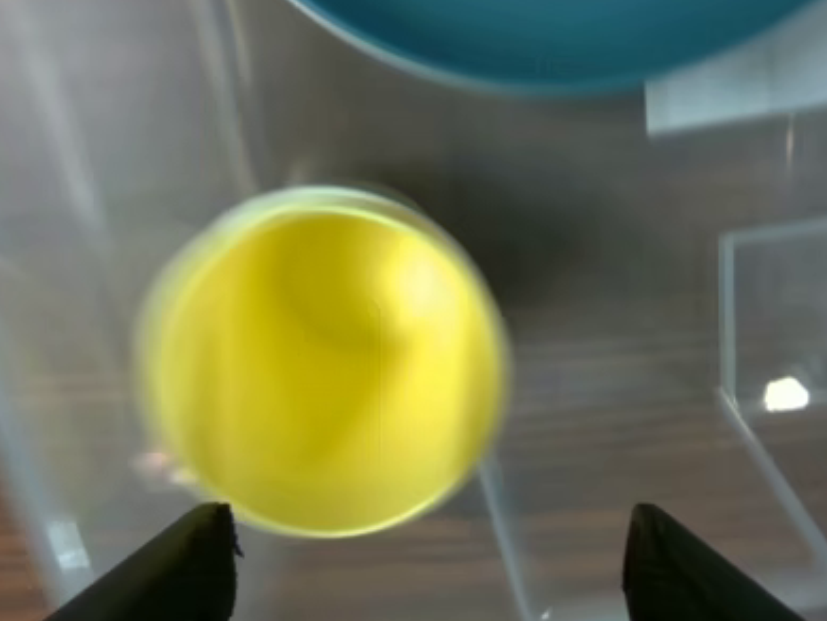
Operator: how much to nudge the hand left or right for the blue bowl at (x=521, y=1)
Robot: 2.6 cm to the right.
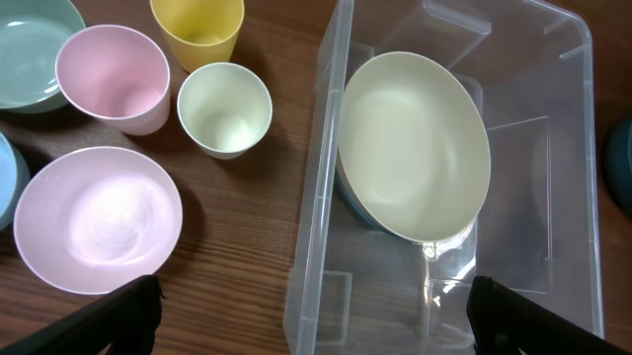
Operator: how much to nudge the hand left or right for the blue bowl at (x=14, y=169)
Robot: 23.4 cm to the left.
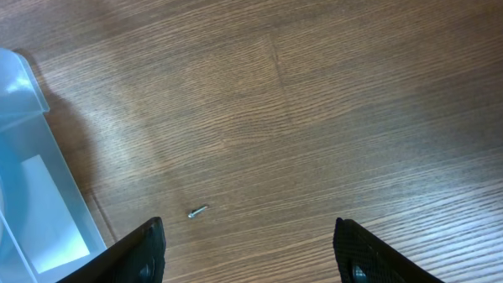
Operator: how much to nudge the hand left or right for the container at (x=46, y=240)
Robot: 23.5 cm to the left.
